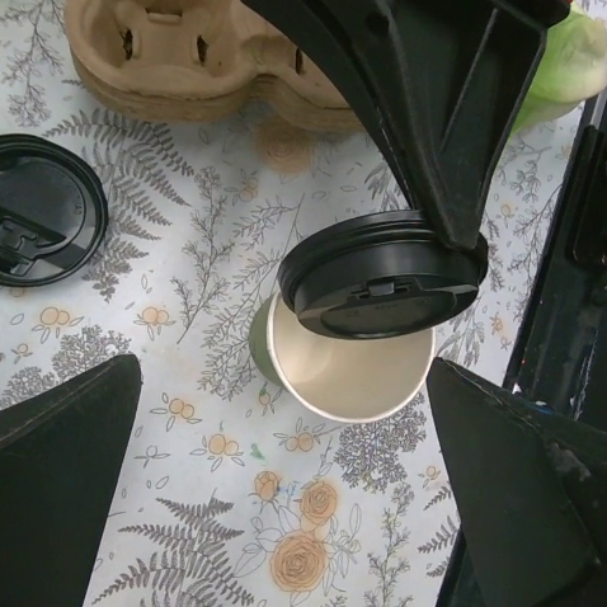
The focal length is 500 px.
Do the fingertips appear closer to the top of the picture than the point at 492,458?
Yes.
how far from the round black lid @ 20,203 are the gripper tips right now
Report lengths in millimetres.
Approximately 228 mm.
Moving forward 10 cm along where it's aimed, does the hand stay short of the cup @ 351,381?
No.
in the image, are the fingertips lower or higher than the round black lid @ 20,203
Lower.
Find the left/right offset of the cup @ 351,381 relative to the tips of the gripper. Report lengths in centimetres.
Right by 3.7 cm.
